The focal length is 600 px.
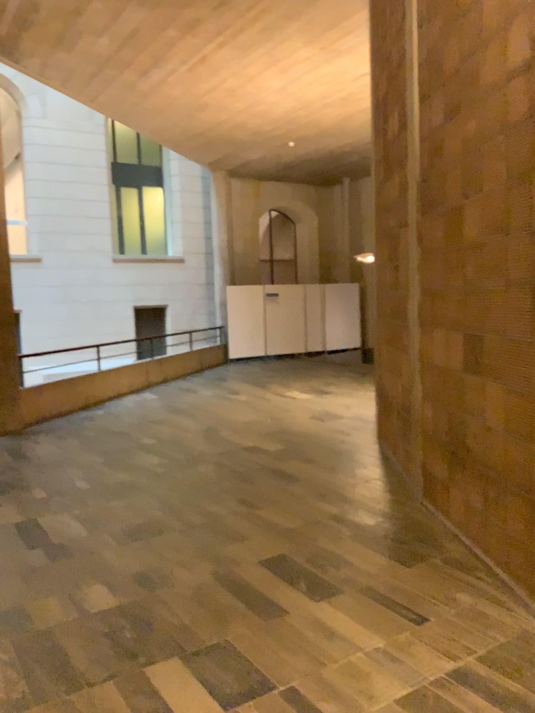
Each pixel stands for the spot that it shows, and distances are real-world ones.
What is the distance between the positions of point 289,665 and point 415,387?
95.6 inches

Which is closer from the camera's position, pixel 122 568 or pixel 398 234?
pixel 122 568

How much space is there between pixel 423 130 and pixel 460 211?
920 millimetres

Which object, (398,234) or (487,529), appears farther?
(398,234)

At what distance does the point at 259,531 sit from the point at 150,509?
3.13 ft

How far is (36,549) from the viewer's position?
3809 millimetres

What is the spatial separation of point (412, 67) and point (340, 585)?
345 centimetres

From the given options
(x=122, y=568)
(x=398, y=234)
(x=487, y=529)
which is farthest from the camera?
(x=398, y=234)

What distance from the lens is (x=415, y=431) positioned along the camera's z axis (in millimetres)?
4480

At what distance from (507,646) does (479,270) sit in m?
1.85

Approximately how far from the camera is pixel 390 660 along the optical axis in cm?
254

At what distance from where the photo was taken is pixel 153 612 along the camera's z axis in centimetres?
298

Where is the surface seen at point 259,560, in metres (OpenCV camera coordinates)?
(-0.06, 1.22, 3.54)

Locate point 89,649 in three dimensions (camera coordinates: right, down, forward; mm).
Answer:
(-812, 1333, 2699)

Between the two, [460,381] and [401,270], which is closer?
[460,381]

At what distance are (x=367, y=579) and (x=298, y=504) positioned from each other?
48.8 inches

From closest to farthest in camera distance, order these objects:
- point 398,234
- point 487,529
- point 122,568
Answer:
1. point 487,529
2. point 122,568
3. point 398,234

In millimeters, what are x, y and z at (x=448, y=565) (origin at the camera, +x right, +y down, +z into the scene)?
(1016, 1191, 3367)

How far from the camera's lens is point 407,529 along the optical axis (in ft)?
12.9

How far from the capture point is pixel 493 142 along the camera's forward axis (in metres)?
3.03

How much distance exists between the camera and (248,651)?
2635mm

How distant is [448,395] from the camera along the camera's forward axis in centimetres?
379

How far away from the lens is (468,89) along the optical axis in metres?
3.31
